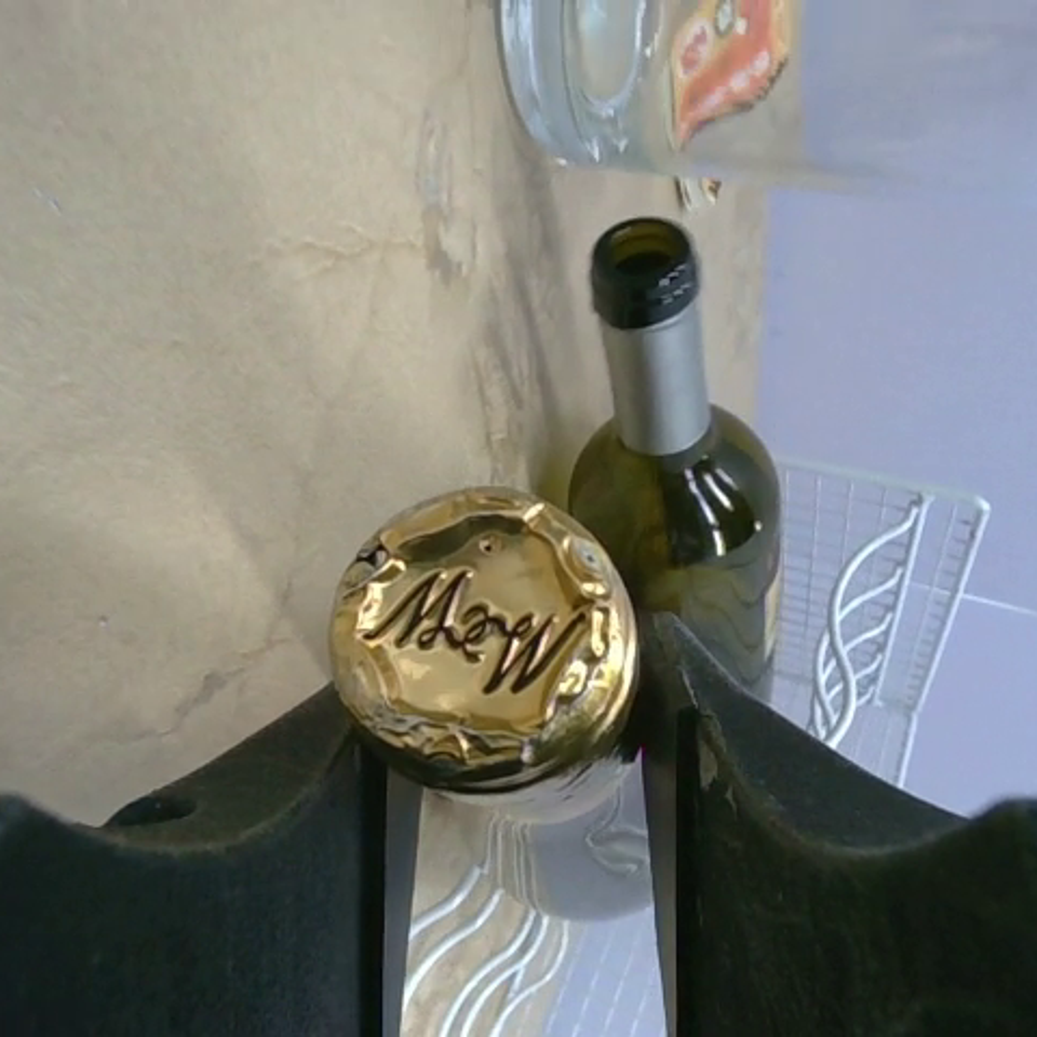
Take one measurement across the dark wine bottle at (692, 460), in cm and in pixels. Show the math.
Physical size ~ 6.4 cm
Edge pixels: (577, 460), (770, 460)
Apparent size = 770 - 577 = 193 px
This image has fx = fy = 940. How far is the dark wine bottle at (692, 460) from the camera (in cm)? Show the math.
Depth = focal length * physical size / apparent size = 940 * 6.4 / 193 = 31.2 cm
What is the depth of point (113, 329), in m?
0.154
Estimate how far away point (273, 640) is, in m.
0.217
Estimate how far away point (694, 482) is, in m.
0.299
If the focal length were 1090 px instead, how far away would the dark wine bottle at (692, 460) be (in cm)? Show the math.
Depth = focal length * physical size / apparent size = 1090 * 6.4 / 193 = 36.1 cm
